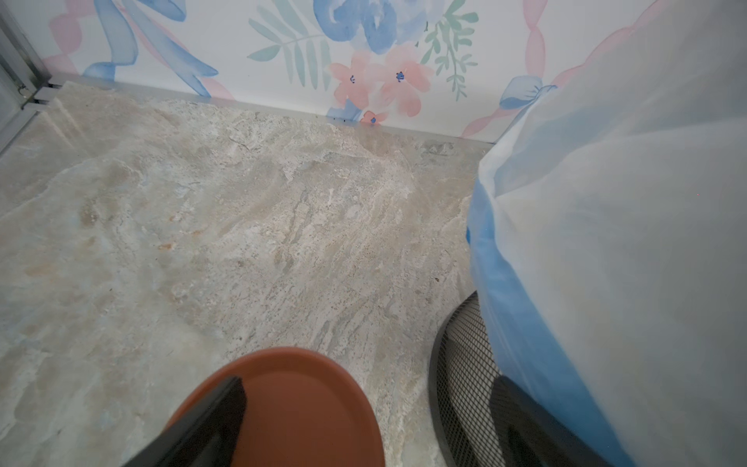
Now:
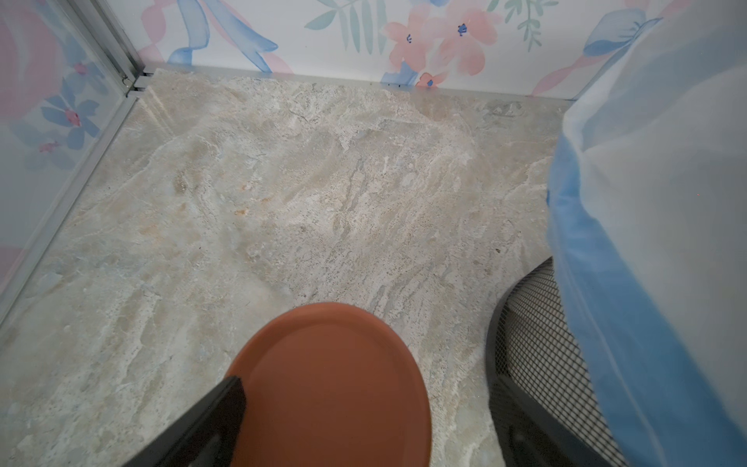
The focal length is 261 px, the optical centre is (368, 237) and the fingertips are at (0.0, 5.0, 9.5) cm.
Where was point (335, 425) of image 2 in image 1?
out of view
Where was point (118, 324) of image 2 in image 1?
out of view
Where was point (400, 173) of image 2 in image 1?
[345, 205]
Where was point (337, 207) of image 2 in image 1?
[280, 239]
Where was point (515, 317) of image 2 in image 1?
[453, 344]
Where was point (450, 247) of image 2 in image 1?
[394, 278]
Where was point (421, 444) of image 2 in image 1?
out of view
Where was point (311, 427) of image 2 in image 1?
out of view
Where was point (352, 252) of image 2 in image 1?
[295, 287]
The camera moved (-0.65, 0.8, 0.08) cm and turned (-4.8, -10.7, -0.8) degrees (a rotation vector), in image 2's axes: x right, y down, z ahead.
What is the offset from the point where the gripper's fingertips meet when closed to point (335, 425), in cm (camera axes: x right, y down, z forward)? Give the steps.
Match in image 1: out of view, so can't triangulate
Estimated depth ≈ 8.2 cm
Right of the camera ≈ -1.0 cm
Down from the camera ≈ 5.5 cm
Offset = (right, down, depth) − fingertips = (-1.0, 5.5, 8.2) − (0.0, 5.0, 9.5) = (-1.0, 0.5, -1.3) cm
Between the fingers? yes
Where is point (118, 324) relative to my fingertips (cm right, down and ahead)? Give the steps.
Match in image 1: out of view, so can't triangulate
Estimated depth ≈ 20.7 cm
Right of the camera ≈ -19.9 cm
Down from the camera ≈ 6.4 cm
Offset = (right, down, depth) − fingertips = (-19.9, 6.4, 20.7) − (0.0, 5.0, 9.5) = (-19.9, 1.4, 11.2) cm
Between the fingers? no
